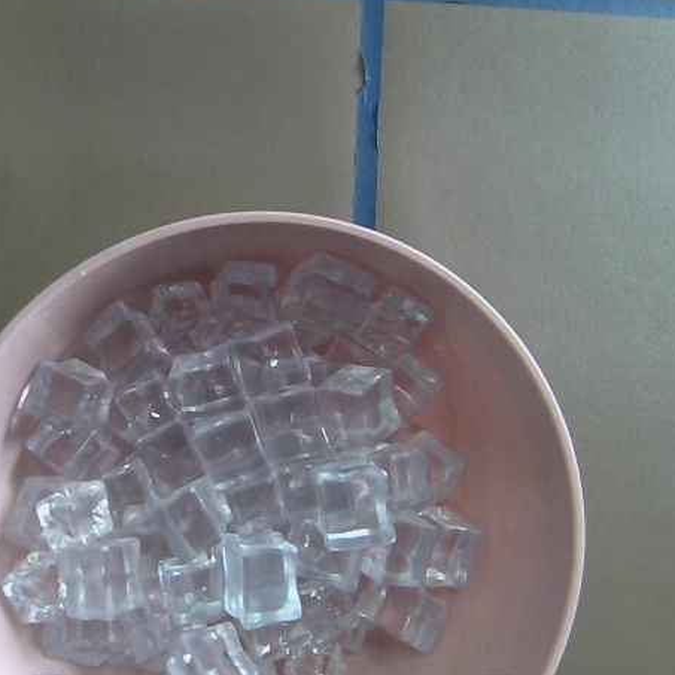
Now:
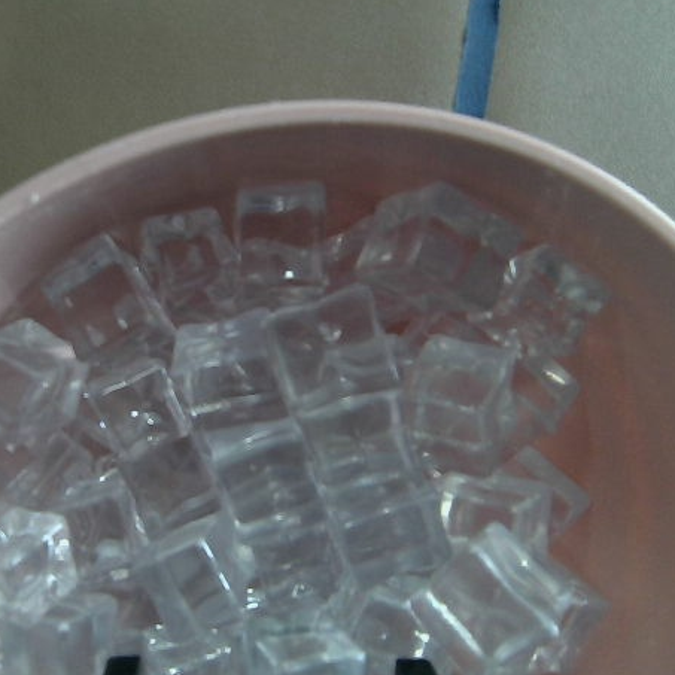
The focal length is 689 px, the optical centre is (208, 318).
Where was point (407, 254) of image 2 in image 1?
[304, 295]
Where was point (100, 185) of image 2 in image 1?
[119, 266]
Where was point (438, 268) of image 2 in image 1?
[328, 306]
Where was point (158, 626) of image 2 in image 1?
[169, 558]
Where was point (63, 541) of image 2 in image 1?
[103, 500]
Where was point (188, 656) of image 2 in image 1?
[190, 575]
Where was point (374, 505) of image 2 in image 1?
[302, 464]
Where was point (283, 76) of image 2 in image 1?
[236, 194]
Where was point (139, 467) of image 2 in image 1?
[151, 449]
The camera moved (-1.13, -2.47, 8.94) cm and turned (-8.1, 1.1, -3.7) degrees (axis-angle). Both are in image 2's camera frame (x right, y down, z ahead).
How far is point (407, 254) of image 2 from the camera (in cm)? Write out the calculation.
Match in image 1: (304, 295)
Lens distortion: small
With the camera's turn undone = (304, 295) rotated by (8.1, -1.1, 3.7) degrees = (296, 203)
Shift in x = 296 − 407 = -111 px
Pixels from centre = 296 − 208 = 88 px
Depth = (focal length × move right − pixels from centre × move ahead) / shift = (689 × (-1.13) − 88 × 8.94) / (-111) = (-778.57 − 786.72) / (-111) = -1565.29 / (-111) = 14.1 cm
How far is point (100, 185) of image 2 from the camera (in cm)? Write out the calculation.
Match in image 1: (119, 266)
Lens distortion: small
With the camera's turn undone = (119, 266) rotated by (8.1, -1.1, 3.7) degrees = (110, 160)
Shift in y = 160 − 185 = -25 px
Pixels from centre = 160 − 318 = -158 px
Depth = (focal length × move down − pixels from centre × move ahead) / shift = (689 × (-2.47) − (-158) × 8.94) / (-25) = (-1701.83 − (-1412.52)) / (-25) = -289.31 / (-25) = 11.6 cm
